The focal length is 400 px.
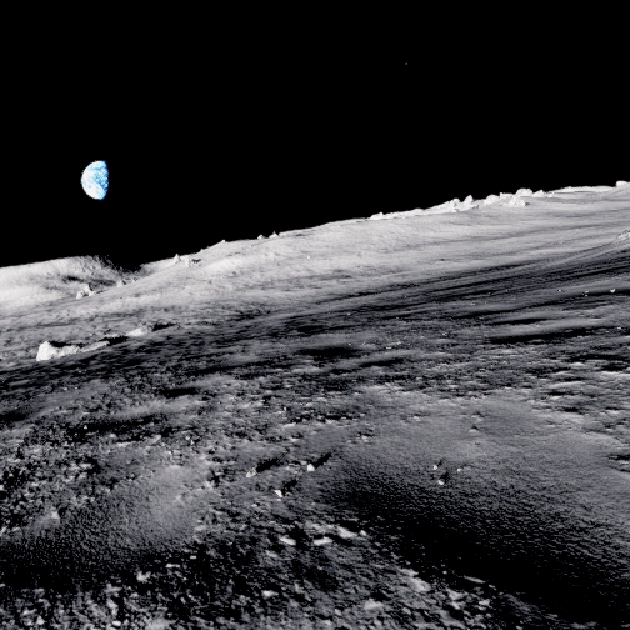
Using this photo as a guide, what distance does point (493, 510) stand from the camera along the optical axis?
1.47 m

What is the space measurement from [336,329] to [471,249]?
4926 cm

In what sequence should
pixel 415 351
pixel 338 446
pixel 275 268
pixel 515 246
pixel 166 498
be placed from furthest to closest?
pixel 275 268, pixel 515 246, pixel 415 351, pixel 338 446, pixel 166 498

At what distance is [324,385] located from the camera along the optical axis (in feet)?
12.0

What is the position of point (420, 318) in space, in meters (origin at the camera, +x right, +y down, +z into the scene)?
(1.82, 0.04, 7.02)

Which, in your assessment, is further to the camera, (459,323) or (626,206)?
(626,206)

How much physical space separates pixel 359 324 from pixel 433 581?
6819mm

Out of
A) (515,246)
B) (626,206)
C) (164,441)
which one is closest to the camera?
(164,441)

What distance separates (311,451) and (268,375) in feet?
7.83

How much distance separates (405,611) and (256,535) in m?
0.65

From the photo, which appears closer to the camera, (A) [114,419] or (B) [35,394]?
(A) [114,419]

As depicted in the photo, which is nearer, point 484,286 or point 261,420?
point 261,420

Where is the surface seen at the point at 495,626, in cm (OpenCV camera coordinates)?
(44, 75, 103)

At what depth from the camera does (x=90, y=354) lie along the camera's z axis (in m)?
20.1

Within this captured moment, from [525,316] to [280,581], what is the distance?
15.8 feet

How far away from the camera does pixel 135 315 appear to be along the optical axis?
158ft

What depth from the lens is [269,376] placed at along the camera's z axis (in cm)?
451

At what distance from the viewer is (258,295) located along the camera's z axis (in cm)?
4702

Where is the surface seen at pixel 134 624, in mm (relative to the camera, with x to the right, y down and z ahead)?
(-549, 933, 1245)

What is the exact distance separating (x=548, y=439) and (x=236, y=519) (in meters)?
1.44

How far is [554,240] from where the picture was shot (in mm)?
47328

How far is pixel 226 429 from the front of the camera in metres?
2.93

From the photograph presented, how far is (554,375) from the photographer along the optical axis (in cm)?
277
